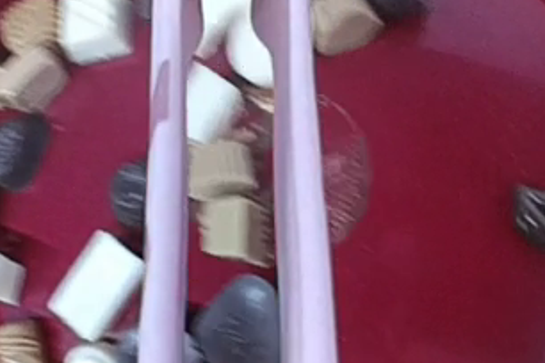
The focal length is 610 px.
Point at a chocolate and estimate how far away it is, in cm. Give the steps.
Position in the image: (9, 153)
Opposite edges: (1, 124), (30, 182)
Size in the image = √((30 − 1)² + (182 − 124)²) = 65 px
Physical size ≈ 2.7 cm
Depth = focal length × physical size ÷ size in the image = 610 × 2.7 ÷ 65 = 25.3 cm
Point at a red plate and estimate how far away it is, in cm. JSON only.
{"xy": [496, 356], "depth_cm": 20.0}
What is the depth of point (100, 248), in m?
0.219
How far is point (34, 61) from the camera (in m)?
0.227
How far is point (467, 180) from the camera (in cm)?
20.9
